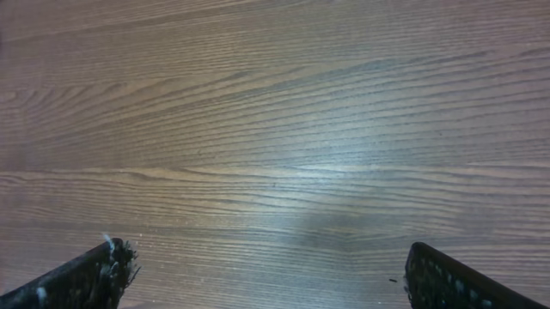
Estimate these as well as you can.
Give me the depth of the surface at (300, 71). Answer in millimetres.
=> 332 mm.
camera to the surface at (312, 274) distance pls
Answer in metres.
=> 0.301 m.
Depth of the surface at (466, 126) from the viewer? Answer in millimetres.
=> 286 mm.
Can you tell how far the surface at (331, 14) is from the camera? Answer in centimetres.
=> 33.3 cm.
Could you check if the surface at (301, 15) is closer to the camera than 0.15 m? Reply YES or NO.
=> NO.
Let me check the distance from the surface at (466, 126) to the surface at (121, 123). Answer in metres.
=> 0.416 m.
